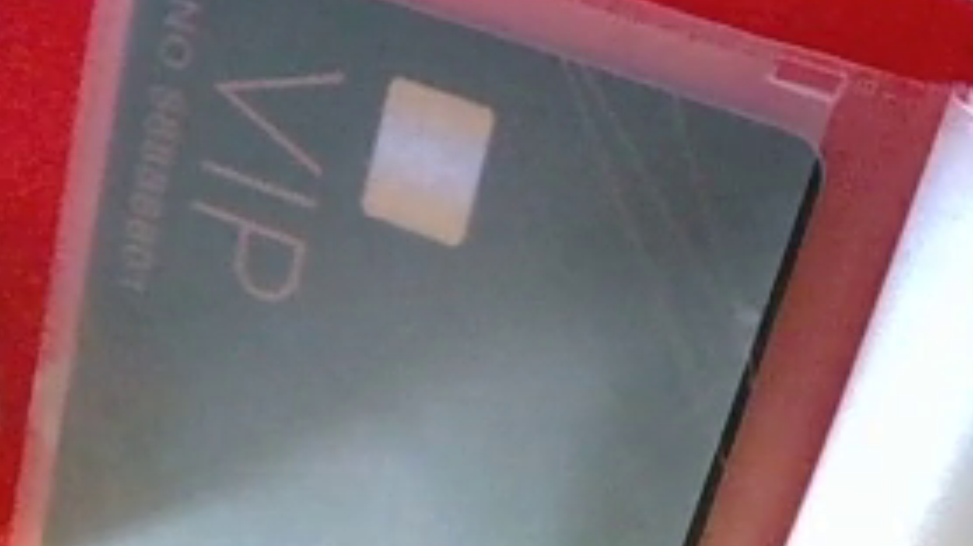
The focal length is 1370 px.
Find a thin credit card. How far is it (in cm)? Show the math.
Location: (432, 281)
Edges: (77, 337), (694, 534)
Apparent size = sqrt((694 - 77)**2 + (534 - 337)**2) = 648 px
True size ~ 5.2 cm
Distance = focal length * true size / apparent size = 1370 * 5.2 / 648 = 11.0 cm
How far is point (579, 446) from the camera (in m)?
0.10
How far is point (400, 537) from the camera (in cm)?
10.6
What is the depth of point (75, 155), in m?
0.11
